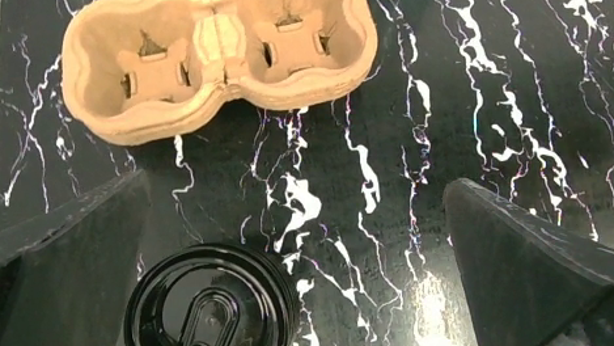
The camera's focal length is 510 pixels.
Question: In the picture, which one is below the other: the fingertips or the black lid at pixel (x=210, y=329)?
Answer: The black lid at pixel (x=210, y=329) appears below the fingertips in the picture.

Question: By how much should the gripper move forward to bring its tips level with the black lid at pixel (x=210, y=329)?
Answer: The black lid at pixel (x=210, y=329): 16 mm.

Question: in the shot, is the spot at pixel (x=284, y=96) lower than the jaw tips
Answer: No.

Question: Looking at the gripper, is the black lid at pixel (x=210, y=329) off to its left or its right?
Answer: Easy: left.

